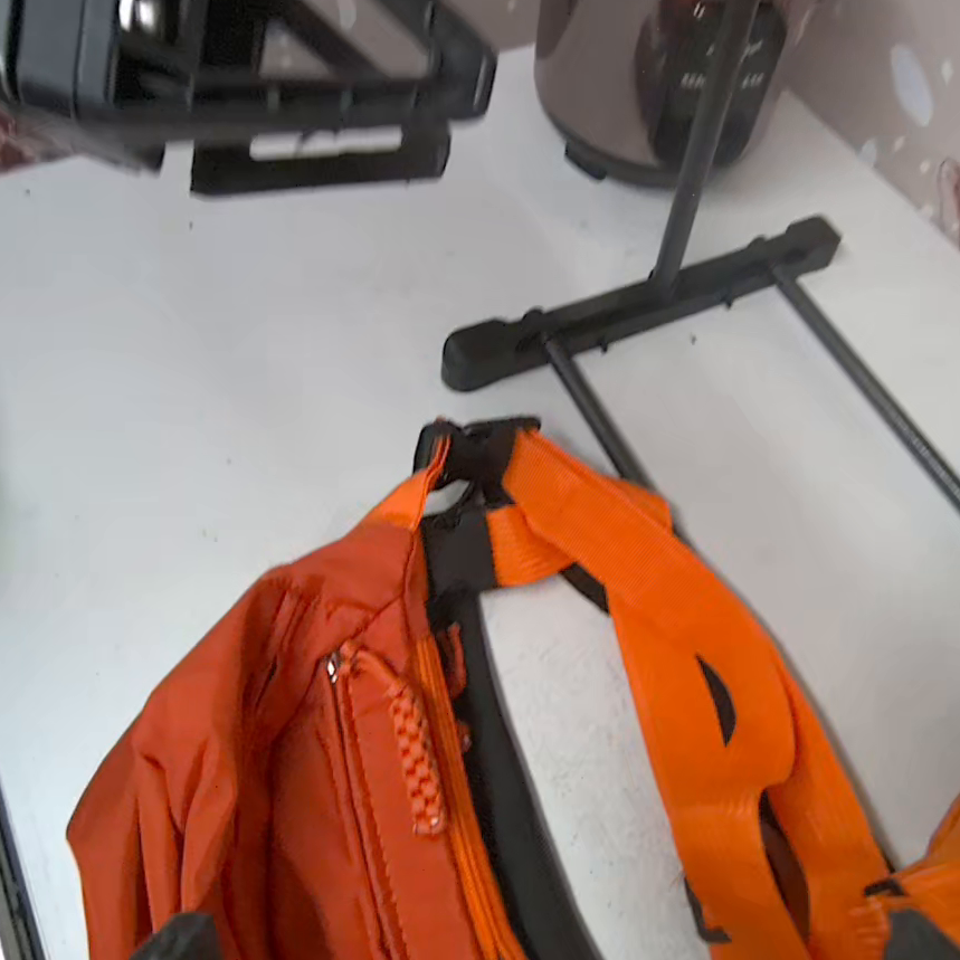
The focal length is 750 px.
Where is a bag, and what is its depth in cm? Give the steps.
Position in the image: (311, 791)
Endpoints: (77, 807), (861, 810)
Span in the image = sqrt((861 - 77)^2 + (810 - 807)^2) = 784 px
Actual span: about 32.7 cm
Depth = focal length * actual span / span in the image = 750 * 32.7 / 784 = 31.3 cm
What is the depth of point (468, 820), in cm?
32.1
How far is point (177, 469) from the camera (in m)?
0.42
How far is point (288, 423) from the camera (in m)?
0.44
